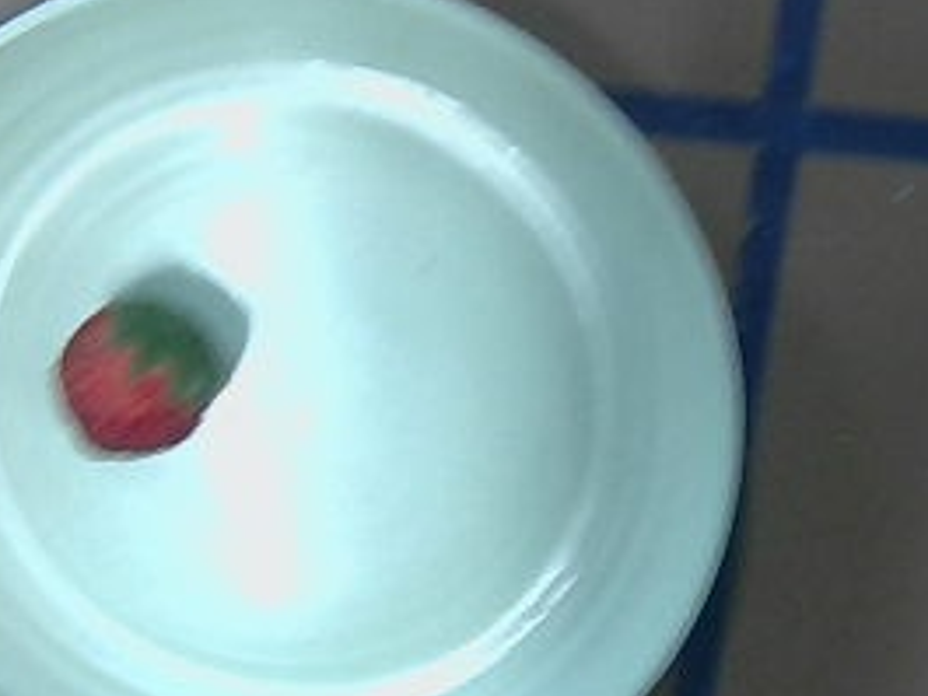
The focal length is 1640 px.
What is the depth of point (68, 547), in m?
0.37
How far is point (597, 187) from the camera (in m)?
0.34
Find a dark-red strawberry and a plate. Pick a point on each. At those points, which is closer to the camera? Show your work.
Dark-red strawberry: at (138, 372), depth ≈ 33.0 cm
Plate: at (418, 561), depth ≈ 37.2 cm
Depths: 33.0 < 37.2
Answer: dark-red strawberry
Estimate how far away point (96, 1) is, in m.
0.31
